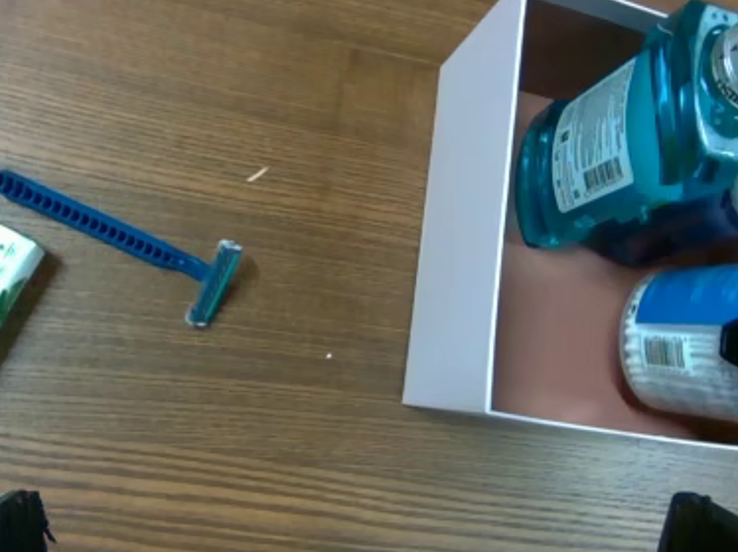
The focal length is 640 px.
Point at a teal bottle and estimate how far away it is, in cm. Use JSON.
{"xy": [634, 148], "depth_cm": 26.1}
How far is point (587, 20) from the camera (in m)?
0.299
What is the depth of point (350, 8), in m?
0.350
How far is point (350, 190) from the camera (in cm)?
33.6
